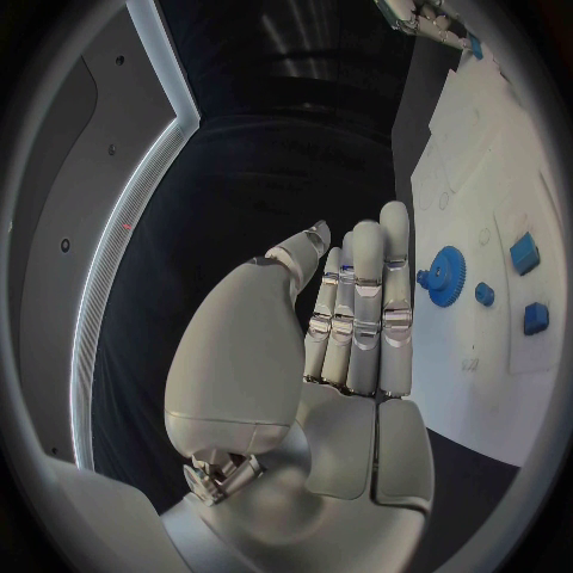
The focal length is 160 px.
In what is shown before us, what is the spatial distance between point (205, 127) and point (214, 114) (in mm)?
147

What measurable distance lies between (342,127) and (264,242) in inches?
26.93

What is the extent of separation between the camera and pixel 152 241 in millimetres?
716

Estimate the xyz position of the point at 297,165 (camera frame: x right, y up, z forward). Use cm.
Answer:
(3.9, 44.9, 67.4)

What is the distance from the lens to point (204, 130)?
2.981 ft

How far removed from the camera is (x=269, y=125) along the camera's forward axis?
30.94 inches

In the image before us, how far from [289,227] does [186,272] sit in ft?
1.55

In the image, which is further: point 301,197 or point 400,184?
point 301,197

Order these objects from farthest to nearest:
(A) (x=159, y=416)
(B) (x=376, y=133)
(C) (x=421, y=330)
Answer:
(B) (x=376, y=133)
(A) (x=159, y=416)
(C) (x=421, y=330)

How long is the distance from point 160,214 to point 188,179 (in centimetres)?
23.6

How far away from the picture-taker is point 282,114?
80.2 centimetres

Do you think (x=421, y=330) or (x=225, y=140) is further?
(x=225, y=140)

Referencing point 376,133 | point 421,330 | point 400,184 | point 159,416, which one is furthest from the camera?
point 376,133

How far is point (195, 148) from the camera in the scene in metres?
0.86

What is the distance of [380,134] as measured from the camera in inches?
27.45

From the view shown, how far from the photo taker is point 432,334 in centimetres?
16.5

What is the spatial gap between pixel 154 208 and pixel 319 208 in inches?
40.00

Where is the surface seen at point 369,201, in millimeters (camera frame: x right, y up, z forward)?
(321, 274, 572)

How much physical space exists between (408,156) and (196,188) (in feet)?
3.12

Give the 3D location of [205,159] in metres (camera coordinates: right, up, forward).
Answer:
(-0.510, 0.622, 0.801)

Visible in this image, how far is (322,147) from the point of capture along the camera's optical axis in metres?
0.68

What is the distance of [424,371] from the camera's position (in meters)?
0.16

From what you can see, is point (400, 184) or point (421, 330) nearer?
point (421, 330)
